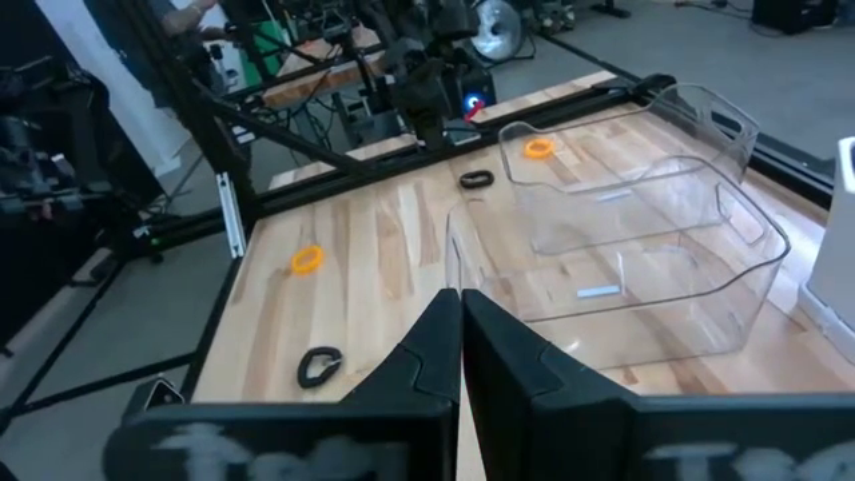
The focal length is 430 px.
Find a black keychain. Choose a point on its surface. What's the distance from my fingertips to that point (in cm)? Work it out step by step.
Where the fingertips would meet: at (467, 311), depth ~ 10.9 cm
Black keychain: at (307, 381), depth ~ 46.0 cm
Ahead = object depth - fingertip depth = 46.0 - 10.9 = 35.1 cm
Right of the fingertips ~ -13.5 cm
Down from the fingertips ~ 13.5 cm
Total distance = sqrt(ahead**2 + right**2 + down**2) = sqrt(35.1**2 + (-13.5)**2 + 13.5**2) = 40.0 cm
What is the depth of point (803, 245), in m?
0.425
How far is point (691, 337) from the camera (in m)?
0.381
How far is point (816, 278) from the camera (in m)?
0.349
